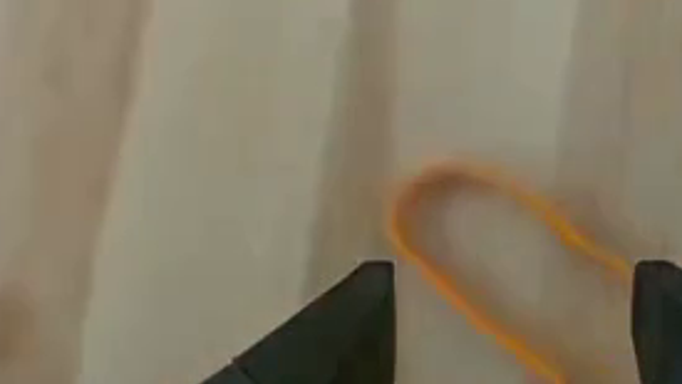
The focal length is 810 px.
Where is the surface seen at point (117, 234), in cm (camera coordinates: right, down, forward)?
(-4.6, 0.9, 17.5)

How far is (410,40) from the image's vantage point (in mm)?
162

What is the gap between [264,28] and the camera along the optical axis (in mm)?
169

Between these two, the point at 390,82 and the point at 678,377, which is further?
the point at 390,82

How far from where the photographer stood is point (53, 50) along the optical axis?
0.585 ft

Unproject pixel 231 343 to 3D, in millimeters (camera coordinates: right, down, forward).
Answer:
(-22, 31, 169)

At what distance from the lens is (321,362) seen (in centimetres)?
7.6

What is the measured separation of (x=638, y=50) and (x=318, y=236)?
2.93 inches

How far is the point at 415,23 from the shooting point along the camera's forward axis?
0.532ft

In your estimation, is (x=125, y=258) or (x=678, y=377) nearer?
(x=678, y=377)

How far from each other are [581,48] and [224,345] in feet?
0.309

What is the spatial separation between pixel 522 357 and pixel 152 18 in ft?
0.340

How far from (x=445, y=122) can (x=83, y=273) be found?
82 mm

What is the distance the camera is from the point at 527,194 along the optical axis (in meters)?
0.157

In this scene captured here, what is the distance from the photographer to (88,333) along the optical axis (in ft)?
0.577

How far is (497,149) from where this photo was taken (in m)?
0.158

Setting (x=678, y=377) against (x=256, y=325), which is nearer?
(x=678, y=377)

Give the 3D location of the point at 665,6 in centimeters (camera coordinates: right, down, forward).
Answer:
(6.5, -3.7, 15.2)

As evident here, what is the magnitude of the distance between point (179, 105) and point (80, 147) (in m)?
0.023

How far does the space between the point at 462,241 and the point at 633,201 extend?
0.035 m

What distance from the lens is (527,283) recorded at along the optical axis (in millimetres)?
157
